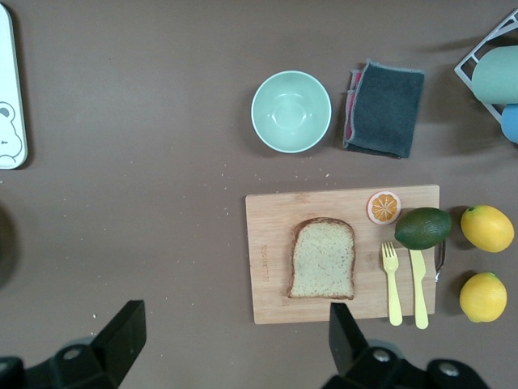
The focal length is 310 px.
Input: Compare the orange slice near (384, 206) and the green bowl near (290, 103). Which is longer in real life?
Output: green bowl
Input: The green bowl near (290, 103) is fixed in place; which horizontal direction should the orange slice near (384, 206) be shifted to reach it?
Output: left
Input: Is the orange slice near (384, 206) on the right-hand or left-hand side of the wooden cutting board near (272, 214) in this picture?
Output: right
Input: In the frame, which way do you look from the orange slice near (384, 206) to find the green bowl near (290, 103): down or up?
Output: up
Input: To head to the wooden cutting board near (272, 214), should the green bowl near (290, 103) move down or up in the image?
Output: down
